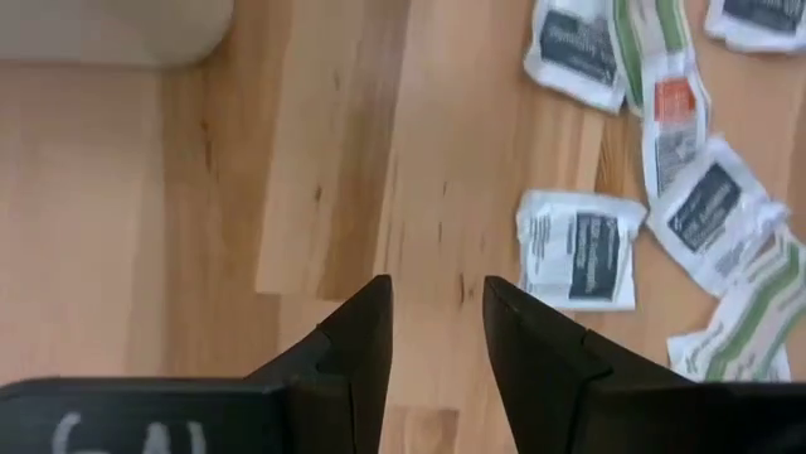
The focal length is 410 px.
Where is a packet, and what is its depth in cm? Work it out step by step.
Position in the image: (577, 227)
Opposite edges: (575, 309), (582, 193)
Size in pixels = sqrt((582 - 575)^2 + (309 - 193)^2) = 116 px
Physical size ≈ 4.8 cm
Depth = focal length * physical size / size in pixels = 410 * 4.8 / 116 = 17.0 cm
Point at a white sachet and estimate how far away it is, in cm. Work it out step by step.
Position in the image: (714, 218)
Opposite edges: (676, 261), (752, 175)
Size in pixels = sqrt((752 - 676)^2 + (261 - 175)^2) = 115 px
Physical size ≈ 5.2 cm
Depth = focal length * physical size / size in pixels = 410 * 5.2 / 115 = 18.5 cm
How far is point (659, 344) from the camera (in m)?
0.18
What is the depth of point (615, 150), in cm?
16.9
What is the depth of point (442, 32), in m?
0.16
